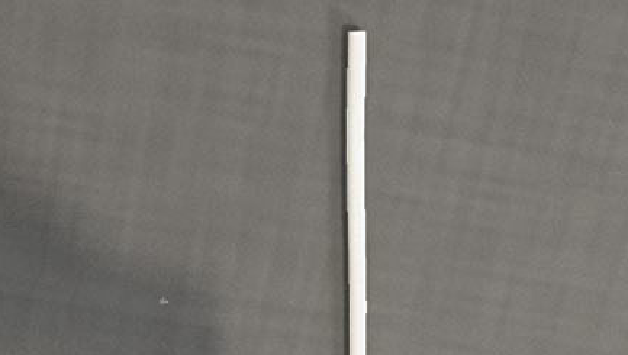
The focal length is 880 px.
Depth estimate for pixel 298,102, please. In cm, please. A rough figure will do. 19 cm
How far away does pixel 408,349 sit from the point where this was shot? In cm, please. A rough figure will do. 21 cm
How far does pixel 73,323 lie from the point of view of this shot? In cm, please. A rough figure will do. 20 cm
Where along the depth axis is pixel 457,38, counting from the camera? In cm, please. A rough figure will do. 19 cm
